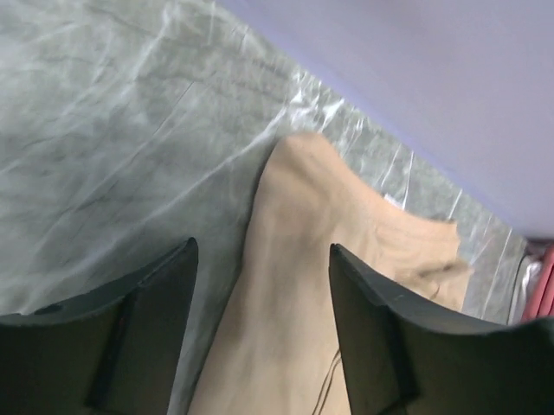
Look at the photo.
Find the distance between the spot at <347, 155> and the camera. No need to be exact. 21 cm
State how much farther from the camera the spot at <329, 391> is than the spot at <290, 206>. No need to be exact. 3 cm
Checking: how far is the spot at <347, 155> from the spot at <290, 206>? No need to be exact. 6 cm
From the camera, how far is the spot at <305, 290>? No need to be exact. 20 cm
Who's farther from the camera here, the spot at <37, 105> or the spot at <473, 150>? the spot at <473, 150>
